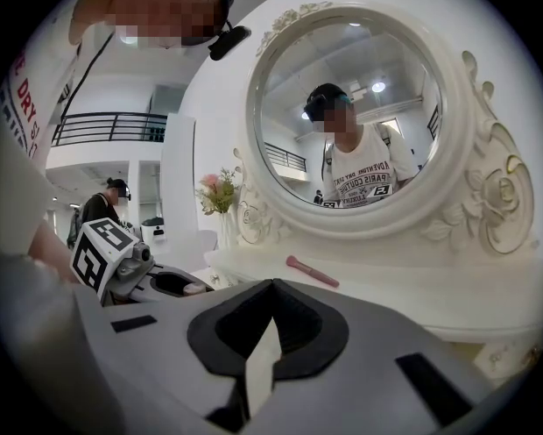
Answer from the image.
1. Need depth of the surface at (183,103) from the camera. Give it in mm. No need to be exact. Leave out the unit.
1800
2. Judge whether the surface at (229,151) lies more than 290 mm away from the camera.
Yes
3. If you measured from the camera, would the surface at (244,213) or the surface at (379,150) be closer?
surface at (379,150)
4. What's the z-distance of the surface at (168,124) from the camera? Give it in mm. No need to be exact. Leave out the unit.
811
5. distance from camera to the surface at (384,153)? Give it in mm. No need to be exact. Leave out the unit.
174
6. From this vantage point, how far off is the surface at (208,164)? Give it in mm. No need to be exact. Leave out the unit.
681
